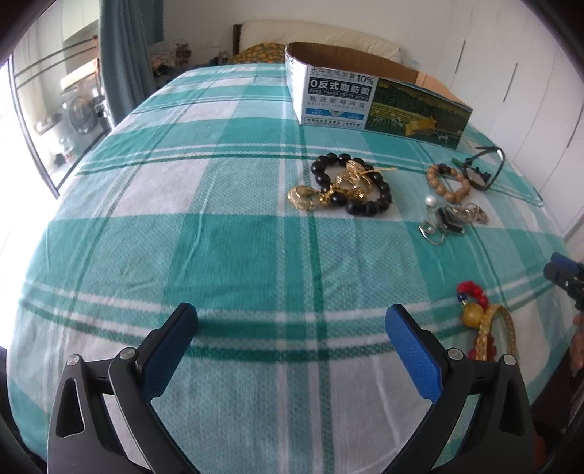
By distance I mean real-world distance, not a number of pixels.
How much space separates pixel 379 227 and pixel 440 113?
234mm

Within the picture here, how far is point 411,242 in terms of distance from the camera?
15.4cm

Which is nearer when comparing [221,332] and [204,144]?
[221,332]

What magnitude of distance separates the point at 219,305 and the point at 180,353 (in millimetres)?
37

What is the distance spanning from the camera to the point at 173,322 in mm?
86

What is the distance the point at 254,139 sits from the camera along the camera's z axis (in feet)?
0.724

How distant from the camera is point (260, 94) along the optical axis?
319mm

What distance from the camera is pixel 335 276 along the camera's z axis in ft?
0.436

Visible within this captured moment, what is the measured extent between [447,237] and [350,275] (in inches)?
4.13

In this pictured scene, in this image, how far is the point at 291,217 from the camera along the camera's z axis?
0.158 meters

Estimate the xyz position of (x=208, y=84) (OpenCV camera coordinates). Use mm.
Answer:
(-171, -333, 368)

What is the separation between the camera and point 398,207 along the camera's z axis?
17.7 cm

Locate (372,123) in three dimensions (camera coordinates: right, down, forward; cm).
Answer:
(10.7, -15.3, 25.1)

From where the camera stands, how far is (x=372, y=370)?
0.328ft

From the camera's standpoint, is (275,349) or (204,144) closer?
(275,349)

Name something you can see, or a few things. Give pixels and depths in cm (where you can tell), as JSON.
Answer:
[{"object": "black watch", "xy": [481, 168]}, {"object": "open cardboard box", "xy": [365, 98], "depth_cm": 22.0}, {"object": "brown wooden bead bracelet", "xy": [445, 182]}, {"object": "red bead string", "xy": [471, 291]}, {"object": "black bead bracelet", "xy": [369, 208]}, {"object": "gold mesh bangle", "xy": [496, 328]}]

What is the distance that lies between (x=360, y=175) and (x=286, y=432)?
0.188 metres
